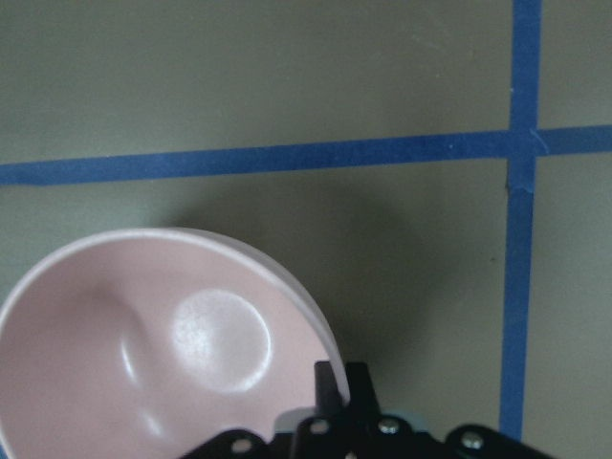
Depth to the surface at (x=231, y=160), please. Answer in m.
I'd estimate 0.174 m.
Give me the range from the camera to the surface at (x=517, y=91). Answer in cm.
It's 16.1 cm away.
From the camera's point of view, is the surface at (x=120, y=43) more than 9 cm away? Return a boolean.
True
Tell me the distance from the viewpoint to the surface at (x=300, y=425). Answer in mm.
About 115 mm.
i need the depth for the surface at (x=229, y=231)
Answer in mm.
181 mm from the camera.
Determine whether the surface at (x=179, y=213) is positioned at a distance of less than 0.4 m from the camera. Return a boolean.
True
